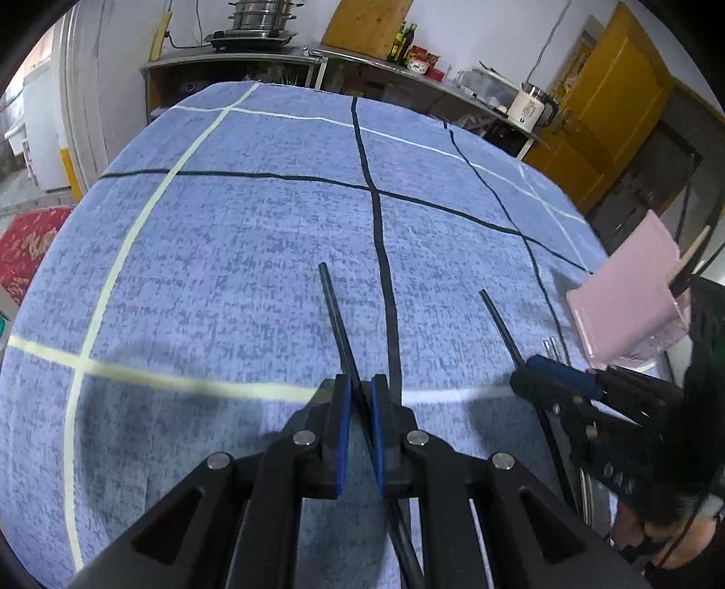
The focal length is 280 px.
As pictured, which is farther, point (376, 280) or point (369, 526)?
point (376, 280)

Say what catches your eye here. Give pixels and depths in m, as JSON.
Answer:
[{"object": "black chopstick", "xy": [338, 317], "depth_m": 0.143}]

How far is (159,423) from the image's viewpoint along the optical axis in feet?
0.29

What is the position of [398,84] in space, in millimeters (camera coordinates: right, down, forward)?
(202, -1127, 1039)

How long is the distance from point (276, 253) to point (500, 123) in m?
1.59

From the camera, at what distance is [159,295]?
0.382ft

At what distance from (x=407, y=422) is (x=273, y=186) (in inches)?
6.94

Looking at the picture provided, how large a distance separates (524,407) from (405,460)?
12.2 centimetres

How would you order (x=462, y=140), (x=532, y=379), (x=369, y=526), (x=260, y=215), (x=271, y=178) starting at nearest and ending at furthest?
(x=369, y=526)
(x=532, y=379)
(x=260, y=215)
(x=271, y=178)
(x=462, y=140)

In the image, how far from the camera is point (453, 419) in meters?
0.13

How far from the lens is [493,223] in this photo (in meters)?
0.25

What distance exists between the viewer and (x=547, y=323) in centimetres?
19.7

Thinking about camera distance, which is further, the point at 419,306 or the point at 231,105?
the point at 231,105

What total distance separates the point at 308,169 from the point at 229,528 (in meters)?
0.23

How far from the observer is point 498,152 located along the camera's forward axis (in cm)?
40.9

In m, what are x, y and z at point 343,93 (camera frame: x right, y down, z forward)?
(-0.073, -1.063, 1.052)

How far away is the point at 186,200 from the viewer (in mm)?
152

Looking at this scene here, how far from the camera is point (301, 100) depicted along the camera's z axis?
0.984ft
